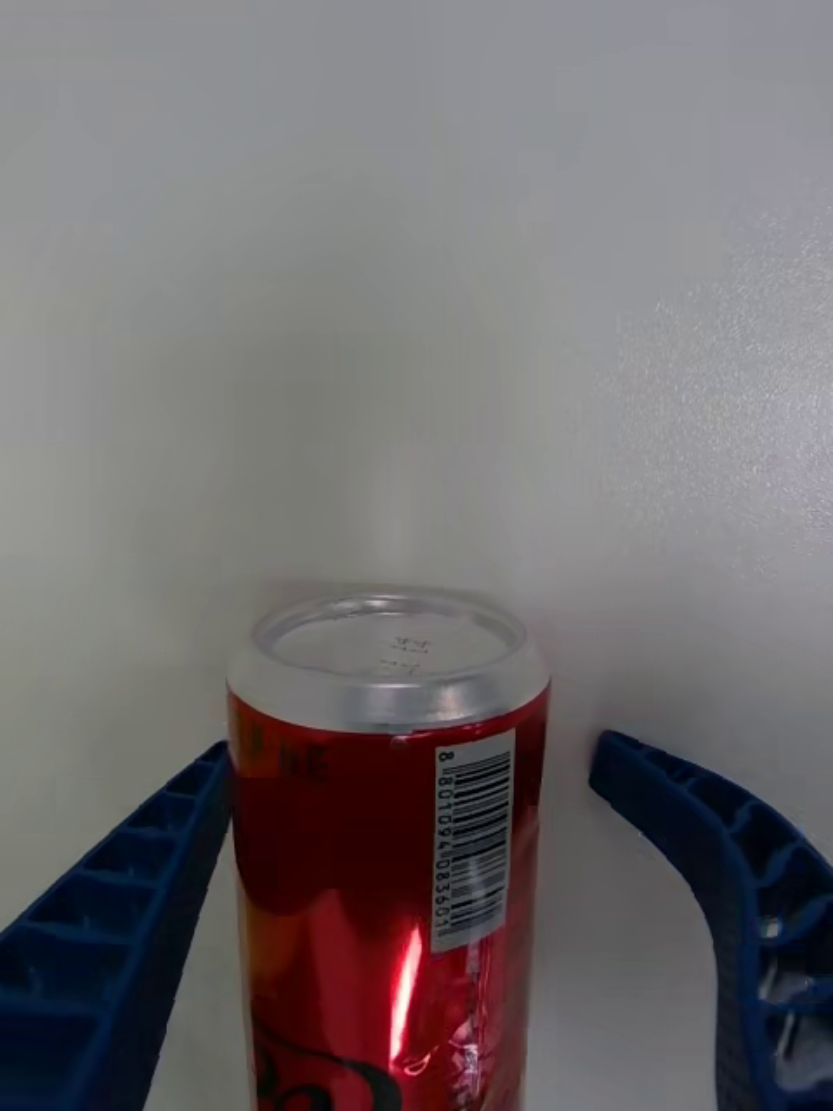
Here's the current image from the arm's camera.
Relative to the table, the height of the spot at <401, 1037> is 0.051 m.
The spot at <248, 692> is 0.045 m above the table.
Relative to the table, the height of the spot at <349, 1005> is 0.052 m.
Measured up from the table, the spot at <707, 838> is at 0.025 m.
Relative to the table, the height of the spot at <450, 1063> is 0.048 m.
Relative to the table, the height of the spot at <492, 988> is 0.043 m.
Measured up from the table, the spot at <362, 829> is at 0.051 m.
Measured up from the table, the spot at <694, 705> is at 0.000 m.
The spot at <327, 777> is 0.052 m above the table.
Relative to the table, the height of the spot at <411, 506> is 0.000 m.
